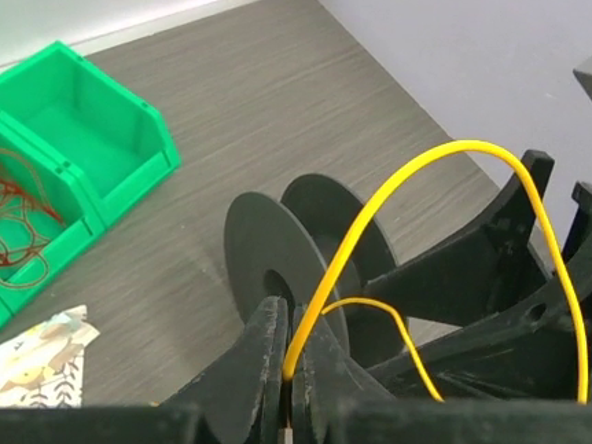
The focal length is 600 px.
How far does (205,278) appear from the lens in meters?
0.64

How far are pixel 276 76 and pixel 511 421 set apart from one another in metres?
0.83

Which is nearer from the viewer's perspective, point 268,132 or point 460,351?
point 460,351

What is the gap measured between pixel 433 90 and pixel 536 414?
900 mm

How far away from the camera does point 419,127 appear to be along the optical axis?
0.87 metres

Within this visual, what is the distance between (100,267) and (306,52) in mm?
454

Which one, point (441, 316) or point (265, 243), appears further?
point (265, 243)

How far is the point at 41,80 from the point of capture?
2.124 feet

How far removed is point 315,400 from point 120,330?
537 mm

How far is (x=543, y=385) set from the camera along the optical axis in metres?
0.22

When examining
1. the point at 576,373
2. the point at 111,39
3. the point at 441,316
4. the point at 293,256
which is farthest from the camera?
the point at 111,39

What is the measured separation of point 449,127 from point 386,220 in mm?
229

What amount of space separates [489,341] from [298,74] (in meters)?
0.68

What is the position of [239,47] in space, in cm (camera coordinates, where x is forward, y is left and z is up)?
(84.1, 7.9, 24.4)

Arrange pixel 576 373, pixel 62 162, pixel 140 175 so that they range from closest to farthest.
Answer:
pixel 576 373 → pixel 62 162 → pixel 140 175

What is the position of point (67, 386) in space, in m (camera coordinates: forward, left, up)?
(0.534, 0.208, -0.150)

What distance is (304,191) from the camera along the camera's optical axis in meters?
0.56

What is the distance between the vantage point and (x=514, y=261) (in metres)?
0.31

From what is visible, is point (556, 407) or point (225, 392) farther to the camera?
point (225, 392)

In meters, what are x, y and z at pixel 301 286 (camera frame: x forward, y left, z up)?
(0.487, -0.005, -0.053)

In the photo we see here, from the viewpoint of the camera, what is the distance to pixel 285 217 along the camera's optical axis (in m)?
0.48

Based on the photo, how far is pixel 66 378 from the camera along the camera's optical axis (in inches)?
21.19

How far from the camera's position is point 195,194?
0.69m
